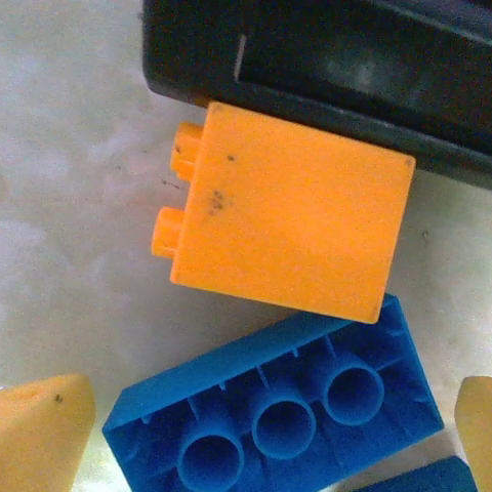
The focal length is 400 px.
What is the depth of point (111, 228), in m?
0.096
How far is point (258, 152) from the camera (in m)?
0.069
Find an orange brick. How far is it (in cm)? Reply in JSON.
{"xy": [285, 215], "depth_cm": 7.0}
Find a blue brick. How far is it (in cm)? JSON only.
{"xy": [280, 410], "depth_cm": 8.2}
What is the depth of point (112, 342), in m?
0.098
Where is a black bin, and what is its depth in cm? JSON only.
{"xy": [403, 62], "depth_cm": 6.3}
